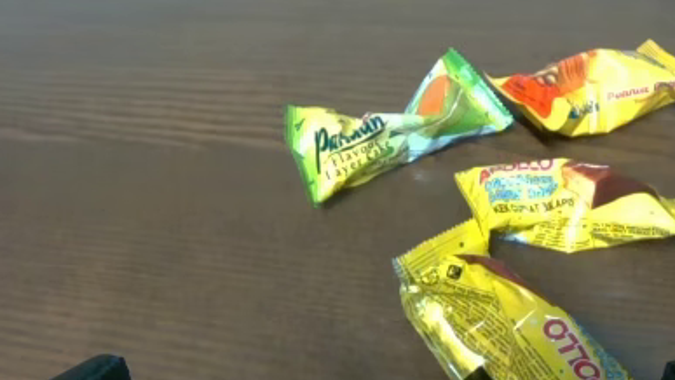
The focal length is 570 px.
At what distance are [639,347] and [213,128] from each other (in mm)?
266

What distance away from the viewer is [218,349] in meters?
0.254

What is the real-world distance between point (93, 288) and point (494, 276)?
193mm

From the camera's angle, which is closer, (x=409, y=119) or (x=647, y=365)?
(x=647, y=365)

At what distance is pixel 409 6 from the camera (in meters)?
0.439

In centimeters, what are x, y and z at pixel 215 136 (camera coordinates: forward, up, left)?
(35.7, 3.3, 7.4)

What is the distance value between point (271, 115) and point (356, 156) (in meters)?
0.091

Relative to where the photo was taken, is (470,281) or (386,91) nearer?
(470,281)

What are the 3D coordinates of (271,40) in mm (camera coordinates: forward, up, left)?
(426, 111, 48)

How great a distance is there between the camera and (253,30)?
43.9cm

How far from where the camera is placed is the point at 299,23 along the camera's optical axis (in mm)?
440

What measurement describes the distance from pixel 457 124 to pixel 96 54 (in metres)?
0.287

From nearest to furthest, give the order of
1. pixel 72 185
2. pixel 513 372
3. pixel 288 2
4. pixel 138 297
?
pixel 513 372, pixel 138 297, pixel 72 185, pixel 288 2

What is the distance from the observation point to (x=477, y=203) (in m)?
0.266

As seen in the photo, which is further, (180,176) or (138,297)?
(180,176)

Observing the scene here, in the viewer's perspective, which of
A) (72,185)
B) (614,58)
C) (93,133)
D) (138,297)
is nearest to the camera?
(138,297)

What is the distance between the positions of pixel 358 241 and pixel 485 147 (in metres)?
0.096

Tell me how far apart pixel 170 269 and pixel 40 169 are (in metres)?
0.126

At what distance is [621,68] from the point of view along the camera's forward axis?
0.301 m

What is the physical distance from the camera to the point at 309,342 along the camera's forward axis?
251 millimetres

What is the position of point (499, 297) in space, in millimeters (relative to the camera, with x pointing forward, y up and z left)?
(214, -41, -63)

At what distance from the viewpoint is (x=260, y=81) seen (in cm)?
39.2

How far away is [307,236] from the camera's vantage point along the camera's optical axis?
0.958 ft
